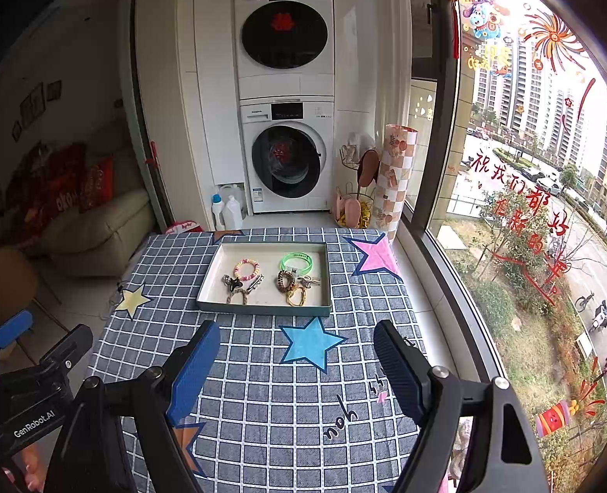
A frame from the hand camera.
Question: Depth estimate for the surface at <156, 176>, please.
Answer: around 1.232 m

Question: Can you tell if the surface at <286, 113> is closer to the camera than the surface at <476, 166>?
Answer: no

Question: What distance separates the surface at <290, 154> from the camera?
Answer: around 1.429 m

